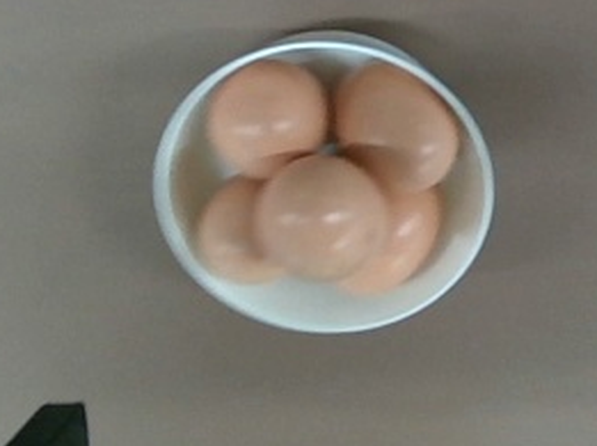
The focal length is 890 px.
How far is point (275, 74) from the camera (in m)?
0.306
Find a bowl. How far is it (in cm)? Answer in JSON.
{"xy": [328, 307], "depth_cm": 34.6}
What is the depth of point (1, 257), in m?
0.379
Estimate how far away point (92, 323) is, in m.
0.395
